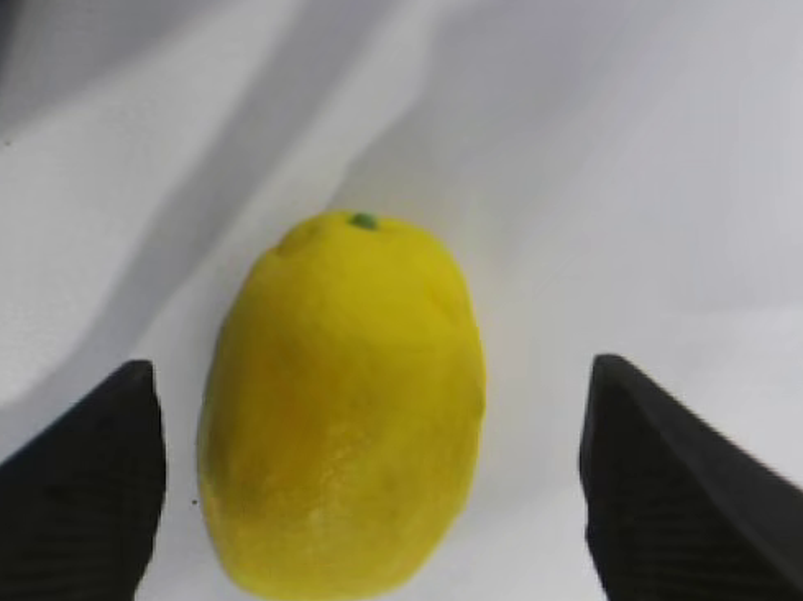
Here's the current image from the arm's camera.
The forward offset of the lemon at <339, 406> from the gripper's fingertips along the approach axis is 0.7 centimetres.
